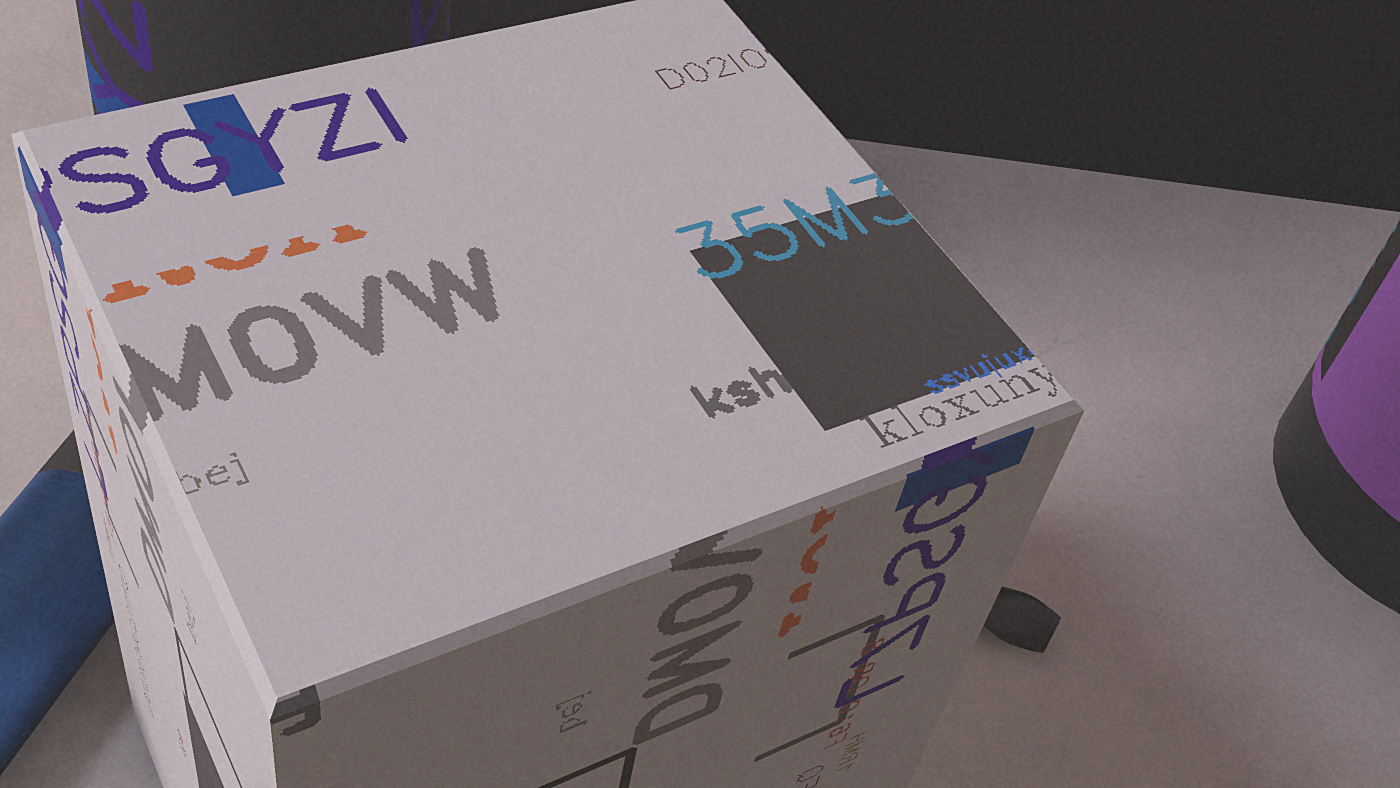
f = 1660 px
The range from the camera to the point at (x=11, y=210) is 0.254 m.
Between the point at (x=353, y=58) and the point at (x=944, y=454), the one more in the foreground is the point at (x=944, y=454).
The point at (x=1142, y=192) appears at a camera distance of 0.296 m.
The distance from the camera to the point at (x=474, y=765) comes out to 0.121 m.
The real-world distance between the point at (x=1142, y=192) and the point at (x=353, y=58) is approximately 0.155 m.
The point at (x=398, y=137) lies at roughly 0.139 m from the camera.
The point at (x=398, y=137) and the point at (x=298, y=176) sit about 0.010 m from each other.
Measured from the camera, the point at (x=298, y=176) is 0.134 m away.
